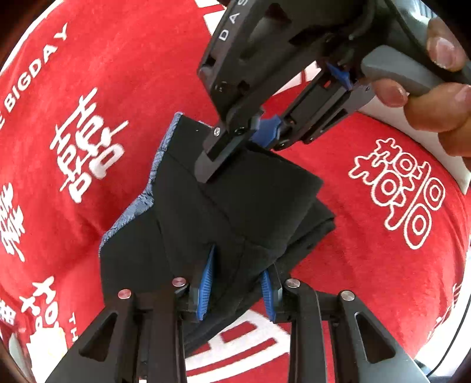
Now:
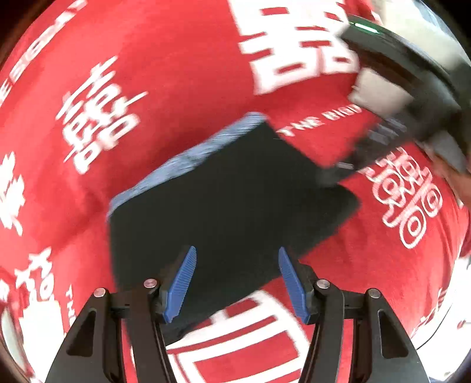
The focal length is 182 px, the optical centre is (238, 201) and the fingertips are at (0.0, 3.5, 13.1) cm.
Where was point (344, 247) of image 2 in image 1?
[344, 258]
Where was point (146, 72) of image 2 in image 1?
[126, 102]
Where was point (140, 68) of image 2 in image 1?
[120, 98]
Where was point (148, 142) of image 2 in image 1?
[135, 171]
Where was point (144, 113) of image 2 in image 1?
[128, 142]
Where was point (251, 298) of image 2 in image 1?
[248, 321]
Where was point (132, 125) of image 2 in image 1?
[118, 155]
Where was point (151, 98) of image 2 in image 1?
[133, 127]
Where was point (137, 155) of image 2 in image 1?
[126, 184]
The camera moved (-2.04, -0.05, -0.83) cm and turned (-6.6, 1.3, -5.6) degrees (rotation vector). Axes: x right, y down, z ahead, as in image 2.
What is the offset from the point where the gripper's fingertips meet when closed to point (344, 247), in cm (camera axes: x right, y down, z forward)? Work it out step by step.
Same point in image 1: (344, 258)
Lens distortion: too large to triangulate
Depth by eye ≈ 19.3 cm
Right of the camera ≈ 13.1 cm
Down from the camera ≈ 5.6 cm
From the fingertips = (right, down, depth) - fingertips = (13.1, 5.6, 19.3) - (0.0, 3.5, 13.1) = (13.1, 2.1, 6.2) cm
Between the fingers? no
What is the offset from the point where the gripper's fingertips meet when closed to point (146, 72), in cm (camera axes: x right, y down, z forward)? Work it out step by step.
Same point in image 1: (126, 102)
Lens distortion: too large to triangulate
Depth by eye ≈ 18.4 cm
Right of the camera ≈ -13.0 cm
Down from the camera ≈ -18.3 cm
From the fingertips = (right, down, depth) - fingertips = (-13.0, -18.3, 18.4) - (0.0, 3.5, 13.1) = (-13.0, -21.8, 5.3) cm
Between the fingers? no
